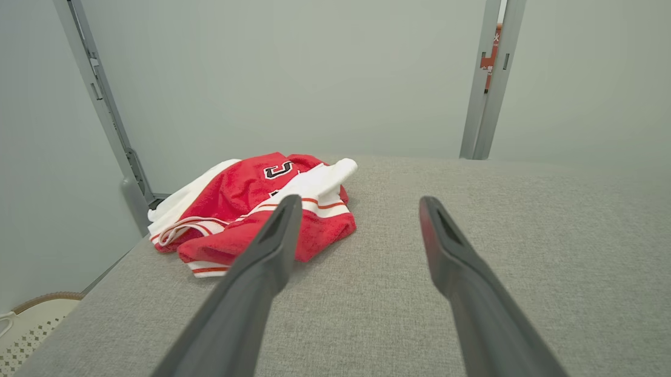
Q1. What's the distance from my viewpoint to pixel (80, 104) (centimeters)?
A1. ~58.1 cm

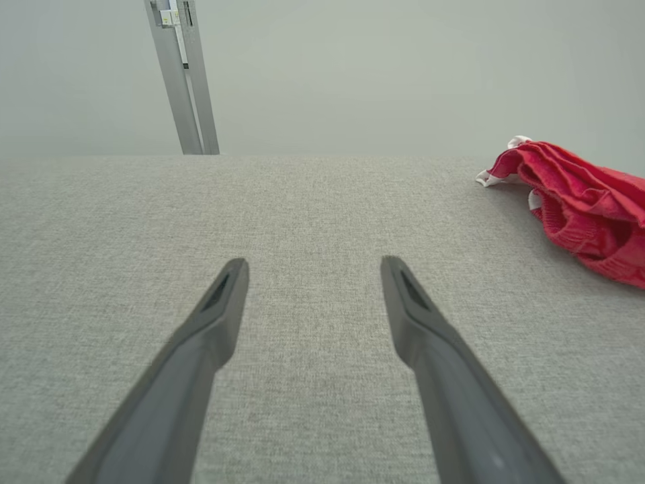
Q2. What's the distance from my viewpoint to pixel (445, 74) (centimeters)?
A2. ~58.9 cm

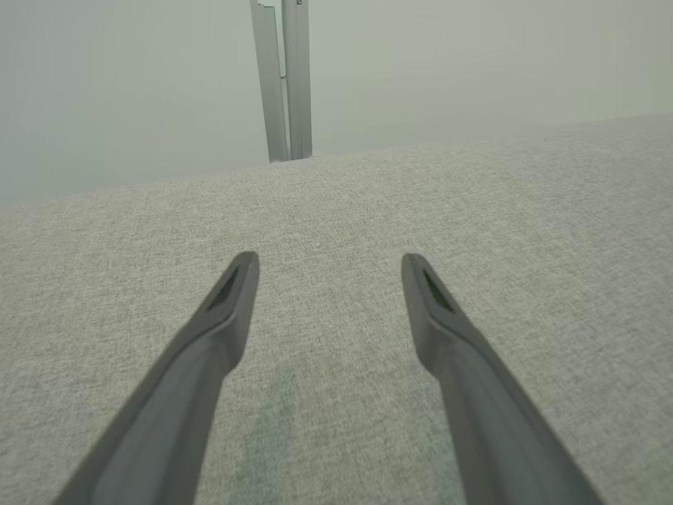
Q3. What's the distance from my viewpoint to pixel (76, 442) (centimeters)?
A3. ~10.6 cm

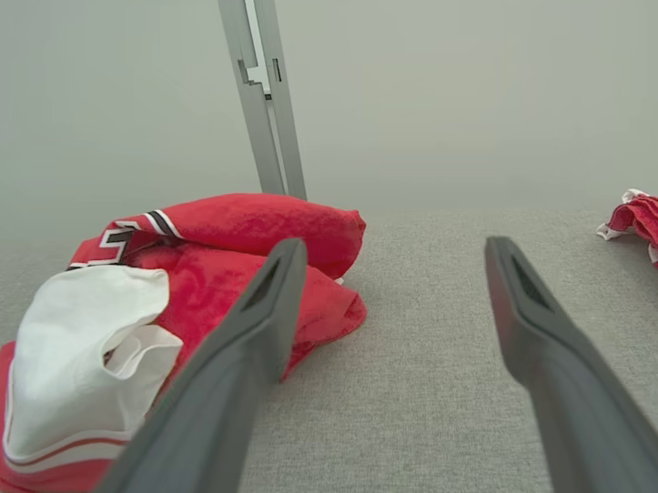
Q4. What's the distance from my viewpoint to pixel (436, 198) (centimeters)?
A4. ~76.5 cm

